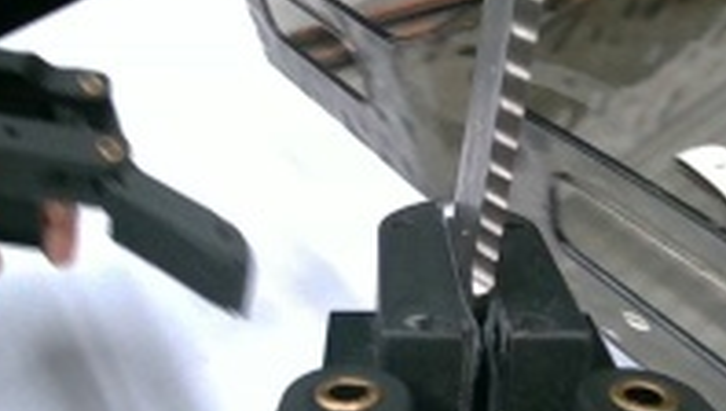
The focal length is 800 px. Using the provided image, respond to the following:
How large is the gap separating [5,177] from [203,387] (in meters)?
0.109

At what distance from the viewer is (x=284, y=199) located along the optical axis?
1.061 ft

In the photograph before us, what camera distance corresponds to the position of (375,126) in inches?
12.18

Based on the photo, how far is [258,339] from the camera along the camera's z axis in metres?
0.277

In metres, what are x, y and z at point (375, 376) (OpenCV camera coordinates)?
(0.001, 0.015, 0.070)

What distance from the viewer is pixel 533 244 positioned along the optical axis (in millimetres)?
95

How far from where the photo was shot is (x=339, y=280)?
28.7 centimetres

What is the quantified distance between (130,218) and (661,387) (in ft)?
0.467

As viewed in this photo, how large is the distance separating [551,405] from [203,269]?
0.125 metres

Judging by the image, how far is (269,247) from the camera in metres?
0.307

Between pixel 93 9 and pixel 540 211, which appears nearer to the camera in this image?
pixel 540 211

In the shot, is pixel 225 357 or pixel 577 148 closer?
pixel 577 148

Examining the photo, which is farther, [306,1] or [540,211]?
[306,1]

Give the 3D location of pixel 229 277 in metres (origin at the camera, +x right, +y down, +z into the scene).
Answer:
(-0.031, 0.016, 0.183)

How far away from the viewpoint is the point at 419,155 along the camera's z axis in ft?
0.955

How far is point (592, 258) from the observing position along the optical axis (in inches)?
9.03

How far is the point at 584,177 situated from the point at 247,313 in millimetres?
136
